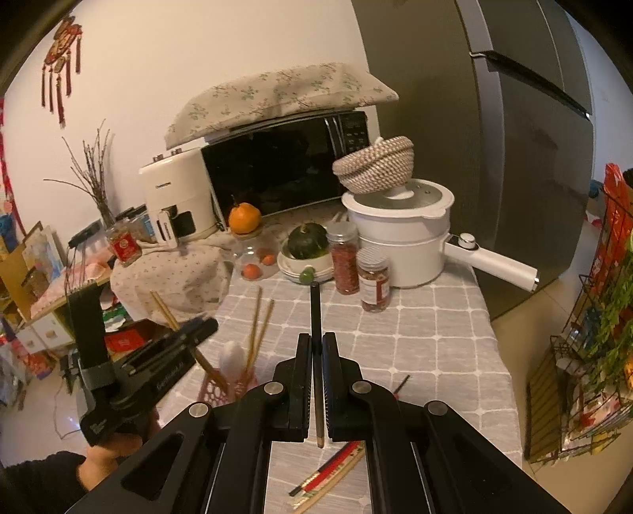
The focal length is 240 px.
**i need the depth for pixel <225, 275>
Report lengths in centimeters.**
around 69.9 cm

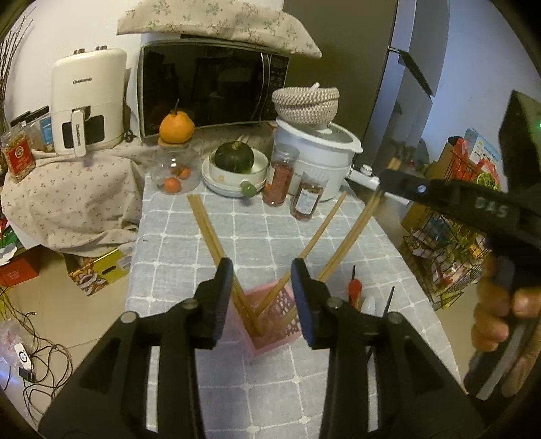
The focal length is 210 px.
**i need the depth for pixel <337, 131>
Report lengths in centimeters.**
around 52.2 cm

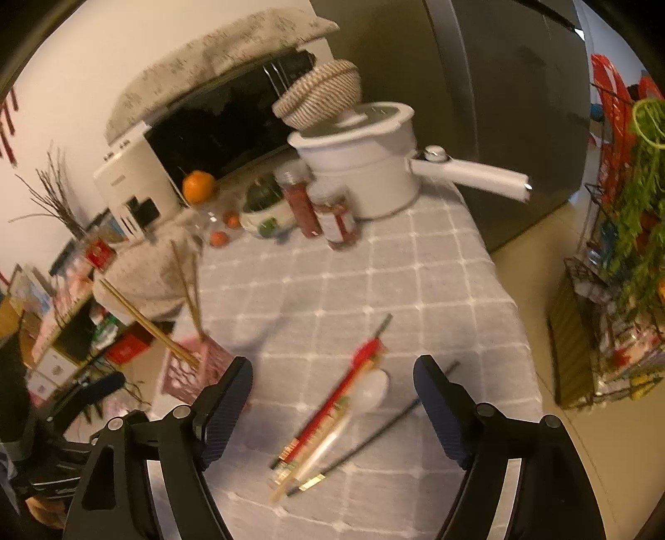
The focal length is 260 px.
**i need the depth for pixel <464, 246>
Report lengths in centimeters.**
around 35.9 cm

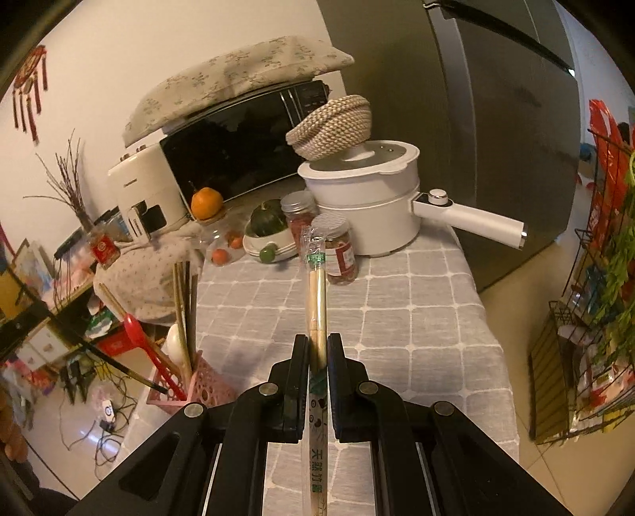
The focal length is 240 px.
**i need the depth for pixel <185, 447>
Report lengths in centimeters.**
around 4.8 cm

